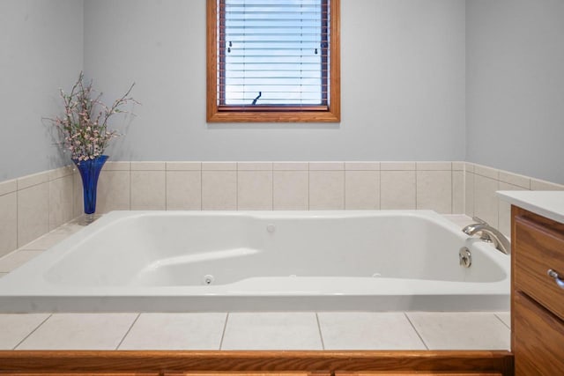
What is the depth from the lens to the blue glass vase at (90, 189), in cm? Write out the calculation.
Opposite edges: (76, 159), (88, 223)
Physical size across the line of sight ≈ 36.6 cm
Size in the image = sqrt((88 - 76)^2 + (223 - 159)^2) = 65 px
Focal length ≈ 450 px
Distance from the camera = focal length * physical size / size in the image = 450 * 36.6 / 65 = 253.4 cm
